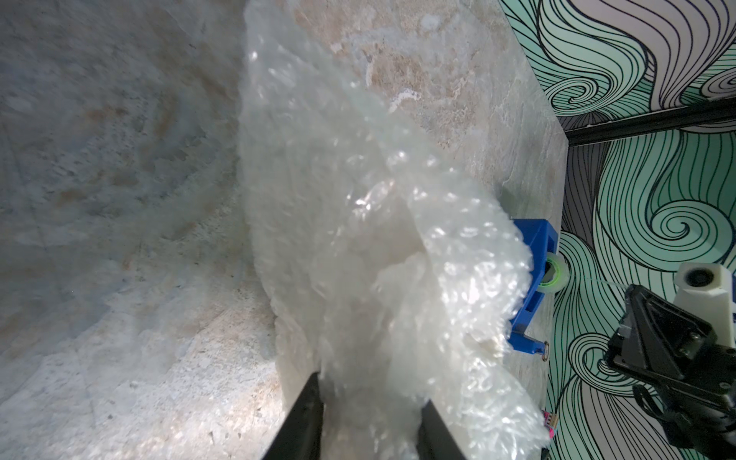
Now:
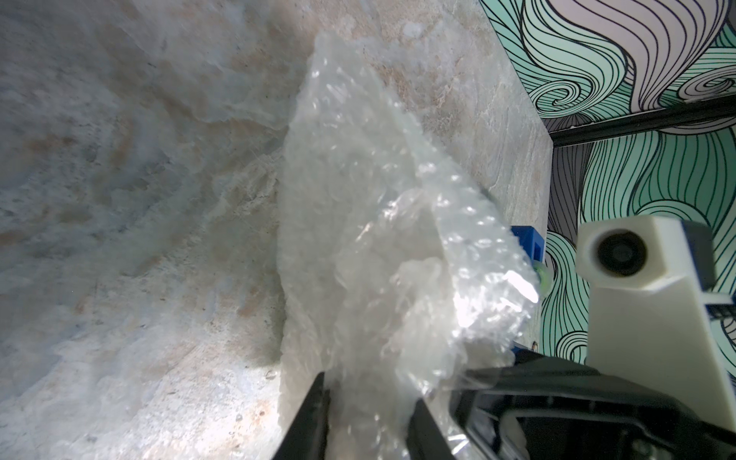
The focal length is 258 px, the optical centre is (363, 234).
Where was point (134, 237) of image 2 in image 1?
[173, 203]
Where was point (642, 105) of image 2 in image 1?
[663, 103]
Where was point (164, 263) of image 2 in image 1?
[198, 230]
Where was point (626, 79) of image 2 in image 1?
[646, 76]
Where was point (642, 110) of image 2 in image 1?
[662, 108]
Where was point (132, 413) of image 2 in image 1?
[167, 366]
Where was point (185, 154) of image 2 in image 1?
[219, 130]
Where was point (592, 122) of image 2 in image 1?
[610, 121]
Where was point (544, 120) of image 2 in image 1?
[560, 118]
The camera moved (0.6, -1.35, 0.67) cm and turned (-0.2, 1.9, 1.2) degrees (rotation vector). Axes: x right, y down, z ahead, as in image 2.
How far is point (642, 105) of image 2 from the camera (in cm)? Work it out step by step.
Match in image 1: (663, 103)
Lens distortion: small, but non-square pixels can throw off triangulation
Depth by eye ≈ 55.3 cm
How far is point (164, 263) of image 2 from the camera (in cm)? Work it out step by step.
Match in image 1: (198, 230)
Lens distortion: small
With the camera's turn undone = (198, 230) rotated by (0.2, -1.9, -1.2) degrees = (186, 233)
Disparity in y = 233 - 263 = -30 px
Pixels from centre = 233 - 234 = -1 px
Depth = (focal length * move down - pixels from centre * move ahead) / disparity = (258 * (-1.35) - (-1) * 0.67) / (-30) = (-348.3 - (-0.67)) / (-30) = -347.63 / (-30) = 11.6 cm
